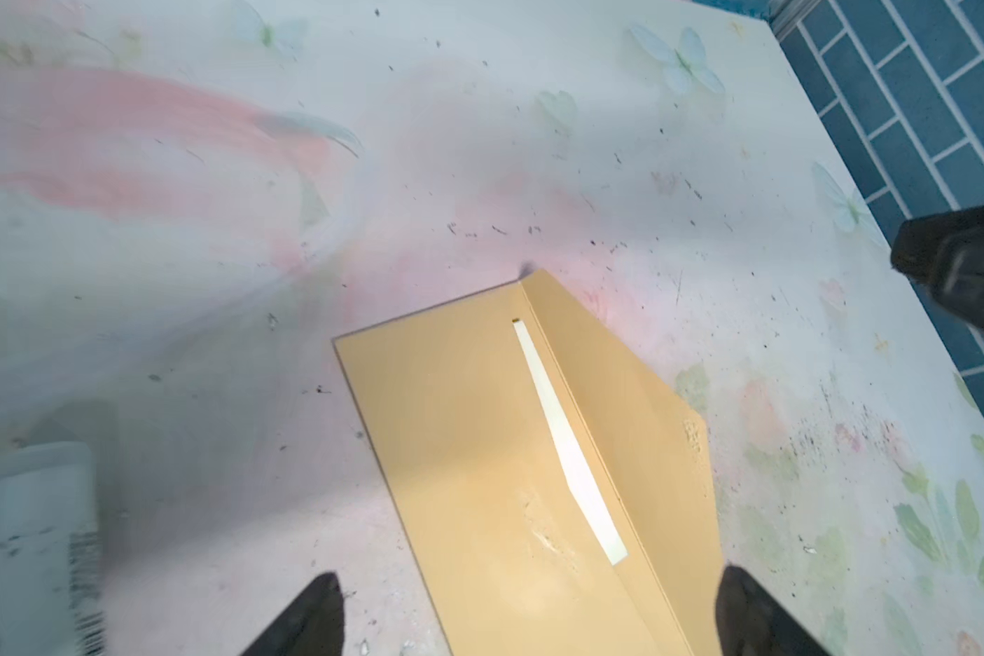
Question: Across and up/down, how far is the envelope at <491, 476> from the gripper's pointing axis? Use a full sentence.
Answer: The in-plane displacement from the gripper axis to the envelope at <491, 476> amounts to 2 cm to the left and 8 cm down.

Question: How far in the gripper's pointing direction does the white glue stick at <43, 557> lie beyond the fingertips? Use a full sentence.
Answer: Projected onto the approach axis, the distance from the fingertips to the white glue stick at <43, 557> comes to 4 cm.

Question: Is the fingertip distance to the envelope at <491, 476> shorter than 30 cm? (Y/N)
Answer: Y.

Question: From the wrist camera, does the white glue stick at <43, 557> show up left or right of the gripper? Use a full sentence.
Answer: The white glue stick at <43, 557> lies to the gripper's left.

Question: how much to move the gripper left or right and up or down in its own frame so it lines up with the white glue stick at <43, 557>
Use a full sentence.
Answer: To line the gripper up with the white glue stick at <43, 557> in its own frame, it should move 15 cm to the left and 4 cm down.

